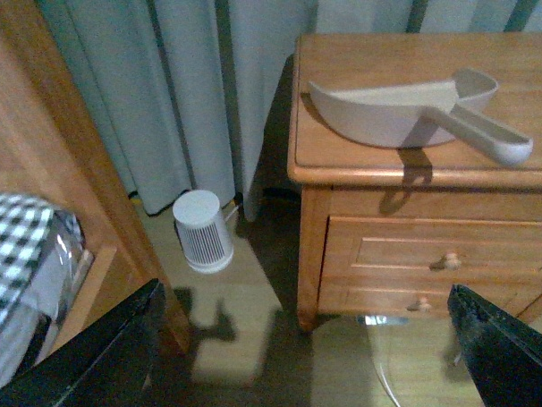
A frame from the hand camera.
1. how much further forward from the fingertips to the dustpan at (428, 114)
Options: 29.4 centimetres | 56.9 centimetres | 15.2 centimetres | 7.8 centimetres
29.4 centimetres
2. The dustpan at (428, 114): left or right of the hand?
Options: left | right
right
